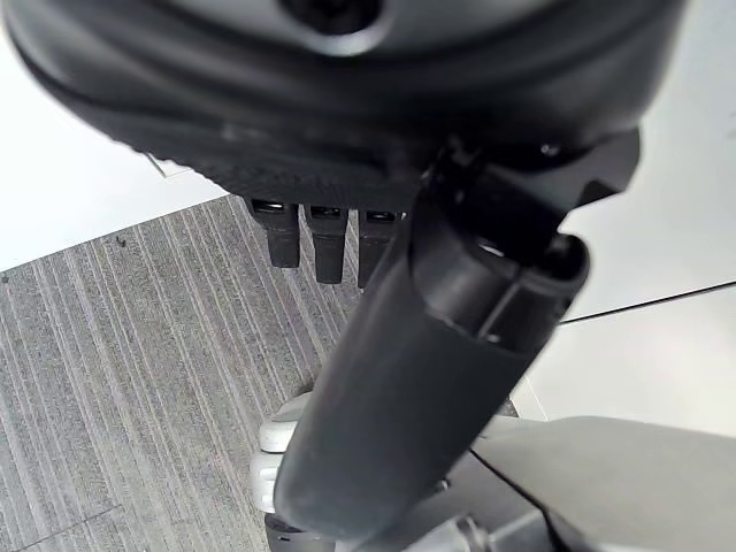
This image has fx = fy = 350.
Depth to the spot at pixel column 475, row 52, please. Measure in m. approximately 0.041 meters
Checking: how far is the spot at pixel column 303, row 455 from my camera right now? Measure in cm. approximately 6.9 centimeters
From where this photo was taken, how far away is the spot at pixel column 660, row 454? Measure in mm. approximately 73 millimeters
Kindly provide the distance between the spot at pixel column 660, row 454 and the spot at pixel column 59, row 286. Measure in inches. approximately 30.2 inches
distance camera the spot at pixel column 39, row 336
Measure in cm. approximately 55.2 centimeters
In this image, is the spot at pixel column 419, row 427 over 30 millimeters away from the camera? yep
